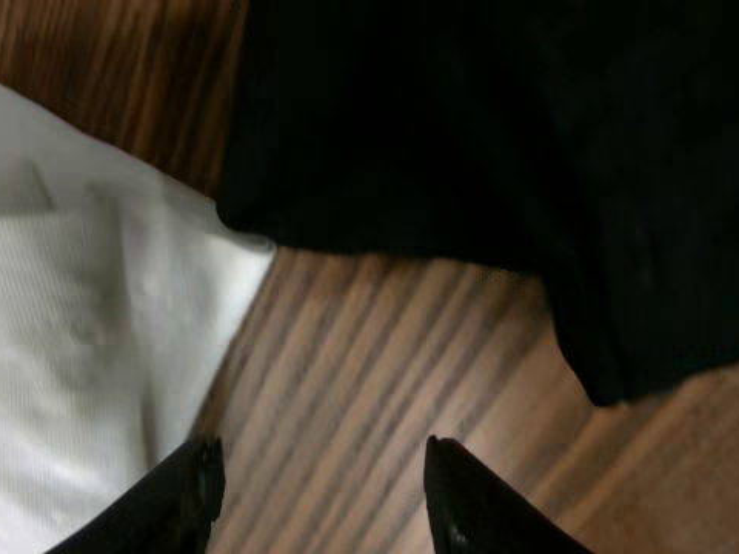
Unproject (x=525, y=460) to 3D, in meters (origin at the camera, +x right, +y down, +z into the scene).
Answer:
(0.041, 0.049, 0.137)

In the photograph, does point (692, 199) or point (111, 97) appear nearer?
point (692, 199)

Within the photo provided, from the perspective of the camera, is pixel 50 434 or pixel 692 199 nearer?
pixel 692 199

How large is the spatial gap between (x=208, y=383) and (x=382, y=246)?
0.222 feet

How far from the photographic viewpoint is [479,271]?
0.118 m

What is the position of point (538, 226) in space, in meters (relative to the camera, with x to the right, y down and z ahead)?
(0.025, -0.008, 0.078)

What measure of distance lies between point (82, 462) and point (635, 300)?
0.487 ft

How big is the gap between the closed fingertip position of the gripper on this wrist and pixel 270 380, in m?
0.040

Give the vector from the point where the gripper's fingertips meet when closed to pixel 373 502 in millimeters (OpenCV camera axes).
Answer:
(10, 30, 49)

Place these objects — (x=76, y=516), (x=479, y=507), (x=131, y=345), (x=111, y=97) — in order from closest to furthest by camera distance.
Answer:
(x=479, y=507) → (x=111, y=97) → (x=131, y=345) → (x=76, y=516)

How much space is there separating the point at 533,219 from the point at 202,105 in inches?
2.86

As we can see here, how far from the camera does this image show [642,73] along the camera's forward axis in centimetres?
8.6

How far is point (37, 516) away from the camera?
0.151 metres

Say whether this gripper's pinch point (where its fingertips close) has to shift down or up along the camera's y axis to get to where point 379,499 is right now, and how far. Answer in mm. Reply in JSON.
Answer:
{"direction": "down", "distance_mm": 29}

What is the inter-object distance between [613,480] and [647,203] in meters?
0.094

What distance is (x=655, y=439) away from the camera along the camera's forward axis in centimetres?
13.3

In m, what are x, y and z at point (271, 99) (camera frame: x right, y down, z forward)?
(-0.015, -0.027, 0.076)

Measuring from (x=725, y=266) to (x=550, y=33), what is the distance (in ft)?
0.151

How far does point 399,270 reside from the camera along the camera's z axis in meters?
0.118

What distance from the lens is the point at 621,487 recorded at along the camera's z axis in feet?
0.455

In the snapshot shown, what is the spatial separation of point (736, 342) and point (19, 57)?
150mm

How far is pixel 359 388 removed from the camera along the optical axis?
0.427ft

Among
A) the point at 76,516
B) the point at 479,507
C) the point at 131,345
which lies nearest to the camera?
the point at 479,507

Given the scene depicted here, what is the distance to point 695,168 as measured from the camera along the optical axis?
8.7cm

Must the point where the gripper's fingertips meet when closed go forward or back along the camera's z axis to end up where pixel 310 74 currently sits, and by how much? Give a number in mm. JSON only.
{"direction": "back", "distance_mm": 18}

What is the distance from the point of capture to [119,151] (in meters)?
0.108

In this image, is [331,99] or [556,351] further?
[556,351]
